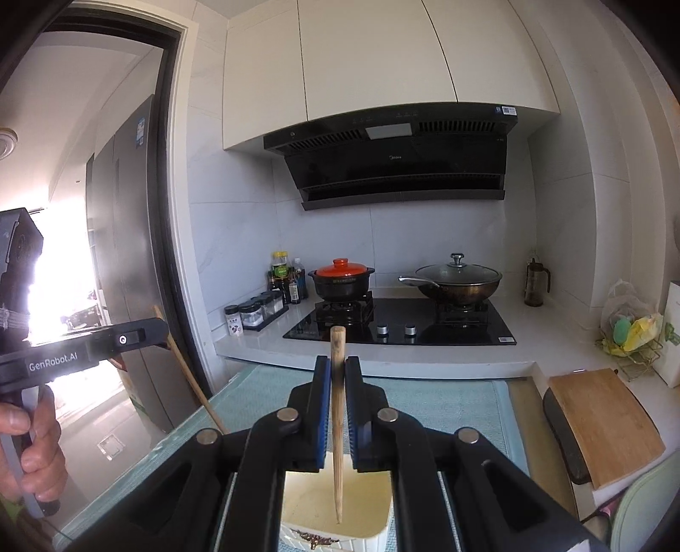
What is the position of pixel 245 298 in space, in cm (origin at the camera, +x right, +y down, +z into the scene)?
(-37.6, 2.1, 104.9)

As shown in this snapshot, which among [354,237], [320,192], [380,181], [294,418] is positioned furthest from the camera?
[354,237]

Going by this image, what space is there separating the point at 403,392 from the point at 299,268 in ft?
2.698

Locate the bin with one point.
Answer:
[367,504]

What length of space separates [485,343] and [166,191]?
42.65 inches

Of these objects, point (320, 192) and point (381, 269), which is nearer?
point (320, 192)

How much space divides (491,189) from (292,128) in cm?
78.4

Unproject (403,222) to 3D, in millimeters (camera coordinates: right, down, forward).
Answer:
(297, -310, 1083)

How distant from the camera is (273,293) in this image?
1091mm

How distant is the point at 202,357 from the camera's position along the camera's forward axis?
0.821 meters

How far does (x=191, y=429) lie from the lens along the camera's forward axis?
503 millimetres

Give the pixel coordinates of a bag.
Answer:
[629, 323]

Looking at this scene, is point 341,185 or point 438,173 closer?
point 438,173

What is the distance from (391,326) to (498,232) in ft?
2.120

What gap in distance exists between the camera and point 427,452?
0.204 ft

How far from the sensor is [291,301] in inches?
47.90

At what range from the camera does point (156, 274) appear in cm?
80.2

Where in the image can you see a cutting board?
[604,424]

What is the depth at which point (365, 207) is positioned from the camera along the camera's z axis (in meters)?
1.121

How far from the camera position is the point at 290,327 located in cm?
95.0
